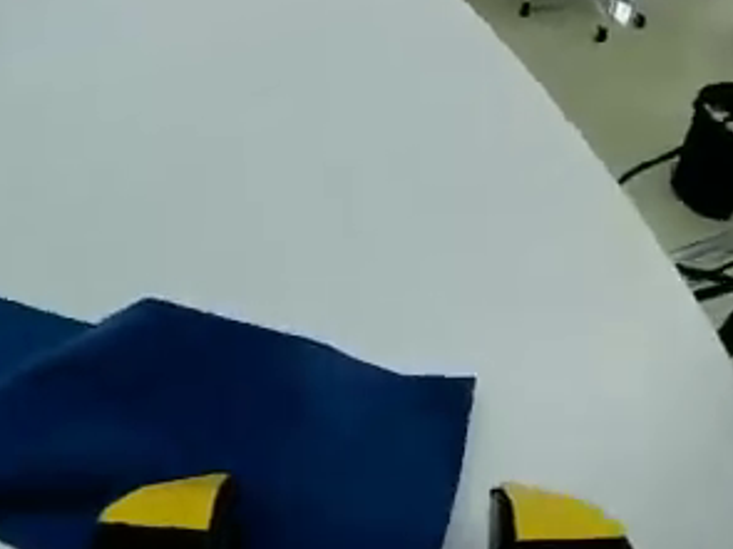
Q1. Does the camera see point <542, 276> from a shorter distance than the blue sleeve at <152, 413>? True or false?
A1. false

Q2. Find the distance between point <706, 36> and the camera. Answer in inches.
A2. 77.4 in

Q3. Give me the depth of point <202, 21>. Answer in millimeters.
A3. 360 mm

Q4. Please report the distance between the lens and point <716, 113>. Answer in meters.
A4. 1.141 m

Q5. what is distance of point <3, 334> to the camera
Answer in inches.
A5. 7.2 in

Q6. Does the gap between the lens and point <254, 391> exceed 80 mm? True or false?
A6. true

